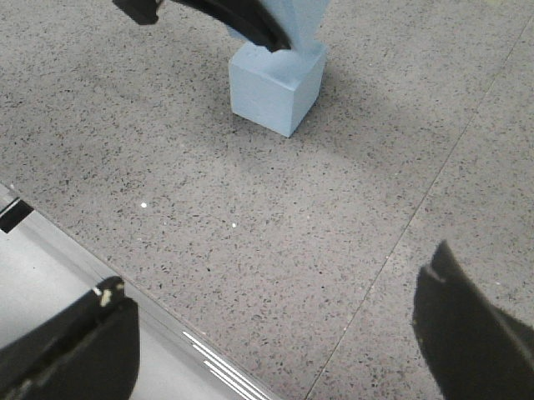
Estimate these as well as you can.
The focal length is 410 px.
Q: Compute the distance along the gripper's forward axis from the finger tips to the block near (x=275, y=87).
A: Roughly 23.0cm
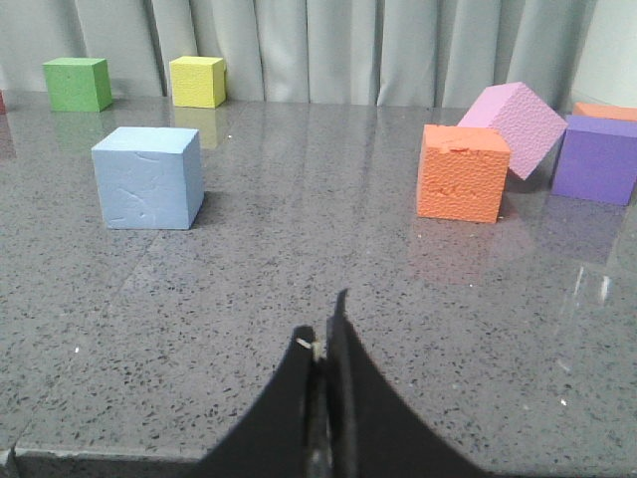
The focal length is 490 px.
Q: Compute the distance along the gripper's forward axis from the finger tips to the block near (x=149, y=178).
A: Roughly 23.1cm
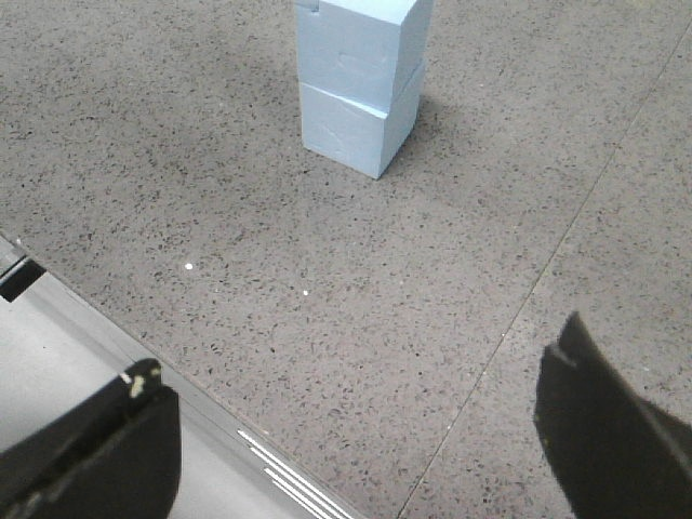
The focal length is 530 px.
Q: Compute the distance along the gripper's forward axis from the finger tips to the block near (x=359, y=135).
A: Roughly 24.2cm
